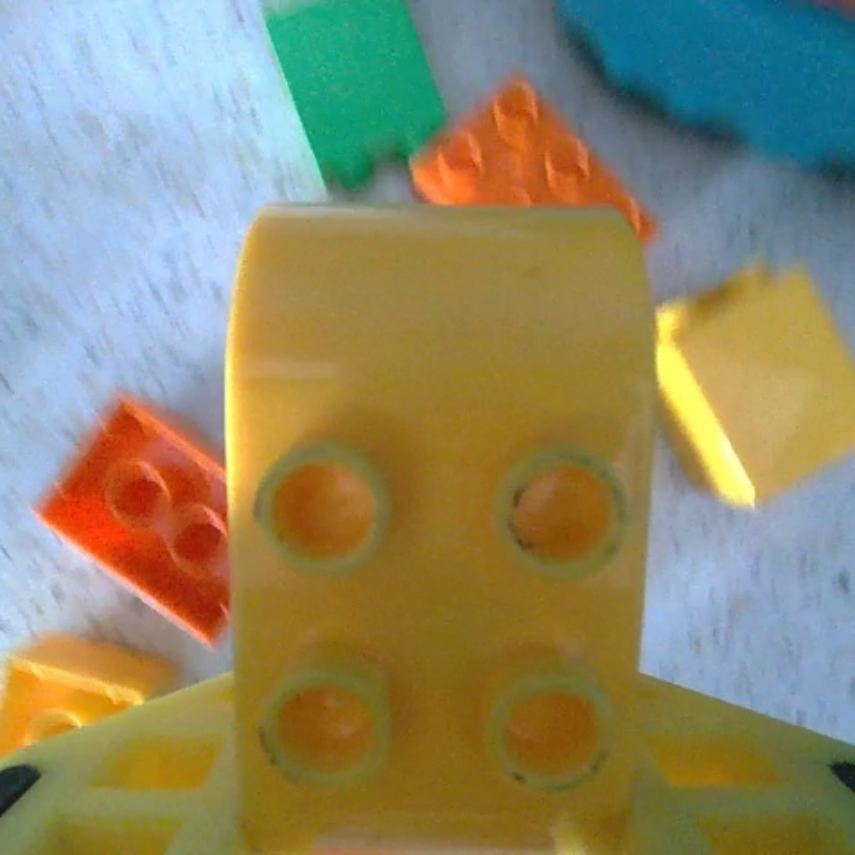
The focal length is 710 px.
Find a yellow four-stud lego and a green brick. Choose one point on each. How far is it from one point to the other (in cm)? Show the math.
Yellow four-stud lego: at (442, 534), depth ≈ 5.6 cm
Green brick: at (358, 74), depth ≈ 15.6 cm
Difference across the image ≈ 8.9 cm
Depth difference = 15.6 − 5.6 = 10.0 cm
Distance = √(difference across the image² + depth difference²) = √(8.9² + 10.0²) = 13.4 cm
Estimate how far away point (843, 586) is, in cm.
17.2
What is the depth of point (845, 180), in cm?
17.1
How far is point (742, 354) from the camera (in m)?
0.140
